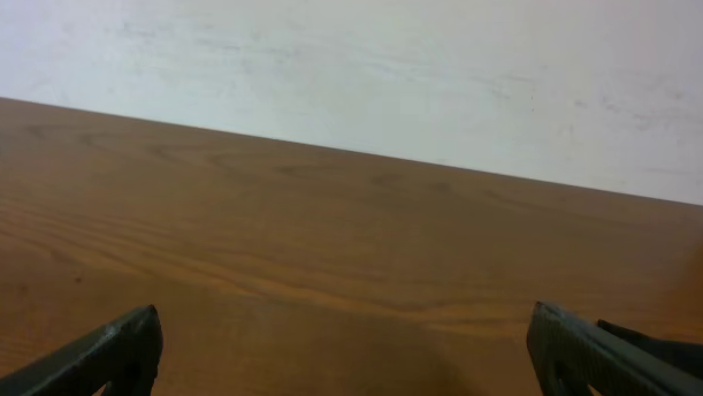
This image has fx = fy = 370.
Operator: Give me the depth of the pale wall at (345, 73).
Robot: 54.8 cm
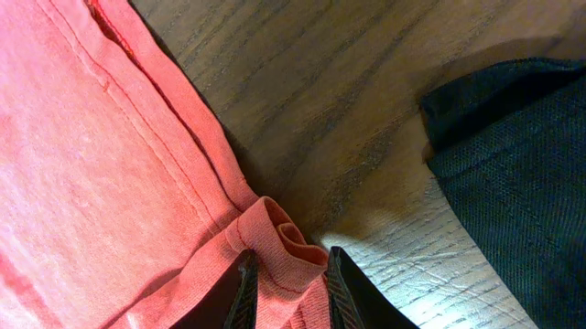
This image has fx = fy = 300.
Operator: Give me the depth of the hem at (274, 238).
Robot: 10.1 cm
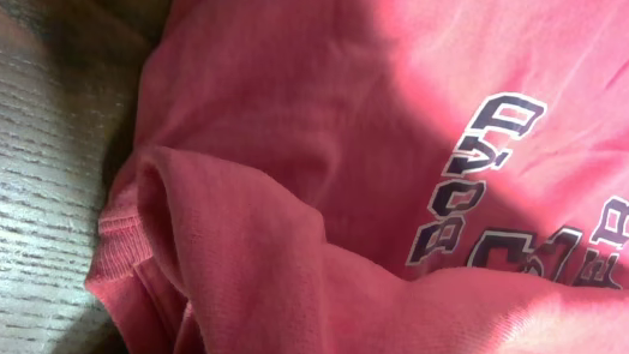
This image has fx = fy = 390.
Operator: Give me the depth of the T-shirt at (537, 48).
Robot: 18.0 cm
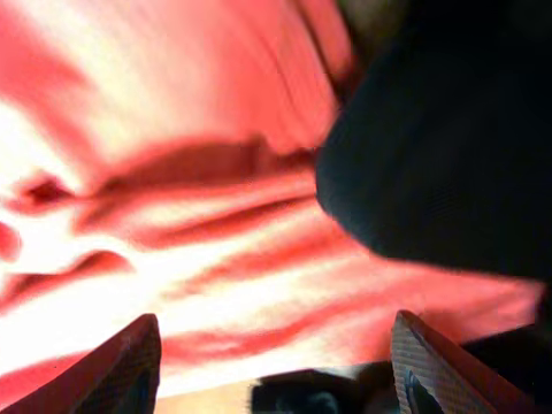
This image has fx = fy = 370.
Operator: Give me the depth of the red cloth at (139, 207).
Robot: 15.7 cm
